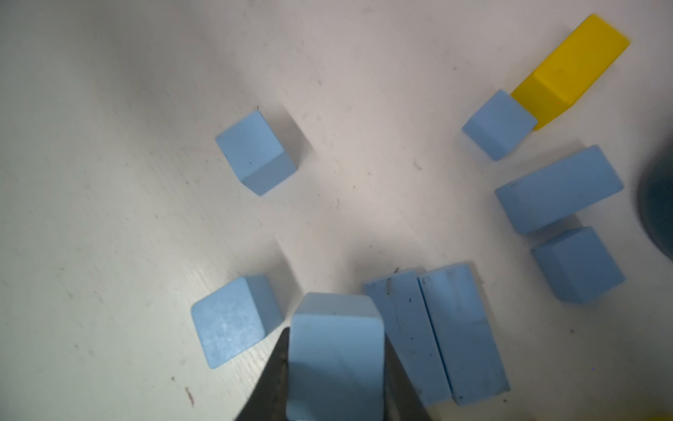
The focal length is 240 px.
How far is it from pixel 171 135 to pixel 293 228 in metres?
0.11

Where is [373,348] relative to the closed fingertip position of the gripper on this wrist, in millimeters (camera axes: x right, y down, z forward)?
(10, -10, -22)

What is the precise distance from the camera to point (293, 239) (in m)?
0.15

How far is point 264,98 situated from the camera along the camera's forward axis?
0.560 feet

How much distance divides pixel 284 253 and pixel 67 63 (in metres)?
0.22

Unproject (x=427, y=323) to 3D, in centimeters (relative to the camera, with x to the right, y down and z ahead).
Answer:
(4.8, 5.7, 12.7)

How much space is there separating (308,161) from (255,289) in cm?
8.2

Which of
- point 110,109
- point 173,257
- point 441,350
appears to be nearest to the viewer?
point 441,350

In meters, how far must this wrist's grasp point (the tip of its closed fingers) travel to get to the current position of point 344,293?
0.05

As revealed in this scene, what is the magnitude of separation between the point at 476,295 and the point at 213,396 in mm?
157

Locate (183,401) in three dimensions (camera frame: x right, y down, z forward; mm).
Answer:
(-88, 102, 134)

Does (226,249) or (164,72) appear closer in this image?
(226,249)

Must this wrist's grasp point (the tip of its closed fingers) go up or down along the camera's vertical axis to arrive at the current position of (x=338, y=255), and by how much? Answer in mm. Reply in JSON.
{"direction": "up", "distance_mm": 23}

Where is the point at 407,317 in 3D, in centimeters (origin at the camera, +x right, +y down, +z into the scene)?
(3.7, 5.5, 12.8)

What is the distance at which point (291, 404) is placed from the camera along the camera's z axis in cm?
7.1

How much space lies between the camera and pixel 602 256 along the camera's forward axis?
0.430 ft

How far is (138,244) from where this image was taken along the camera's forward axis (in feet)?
0.50

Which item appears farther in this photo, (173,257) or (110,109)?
(110,109)

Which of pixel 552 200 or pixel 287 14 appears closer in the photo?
pixel 552 200

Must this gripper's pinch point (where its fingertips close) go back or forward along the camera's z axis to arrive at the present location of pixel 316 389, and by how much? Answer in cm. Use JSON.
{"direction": "back", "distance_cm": 2.4}

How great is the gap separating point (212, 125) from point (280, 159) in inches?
2.81

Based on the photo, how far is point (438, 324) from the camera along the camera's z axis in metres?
0.13

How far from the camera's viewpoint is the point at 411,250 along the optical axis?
0.15 metres

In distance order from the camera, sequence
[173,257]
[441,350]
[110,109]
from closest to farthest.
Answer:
[441,350], [173,257], [110,109]

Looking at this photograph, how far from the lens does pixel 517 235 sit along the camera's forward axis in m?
0.15

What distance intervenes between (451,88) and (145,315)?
24.5cm

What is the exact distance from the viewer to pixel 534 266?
144mm
